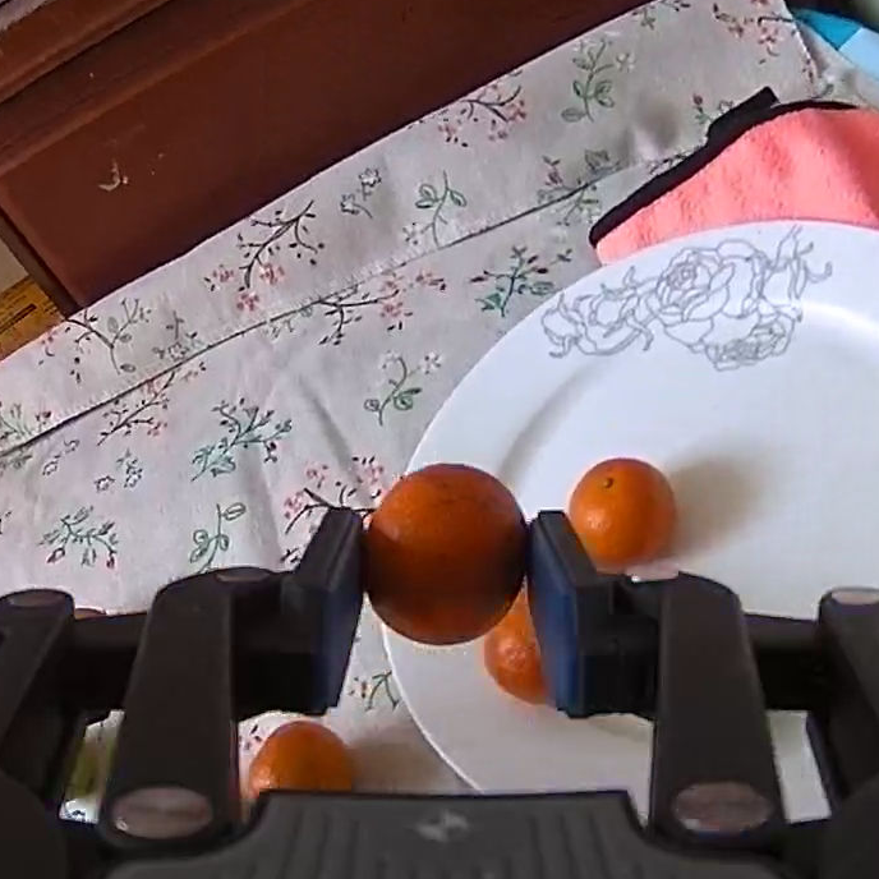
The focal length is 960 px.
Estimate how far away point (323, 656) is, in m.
0.10
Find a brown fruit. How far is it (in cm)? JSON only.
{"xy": [442, 553], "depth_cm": 13.0}
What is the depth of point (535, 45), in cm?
44.6
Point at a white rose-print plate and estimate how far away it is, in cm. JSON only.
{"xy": [847, 409], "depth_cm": 25.8}
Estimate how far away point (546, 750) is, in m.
0.22
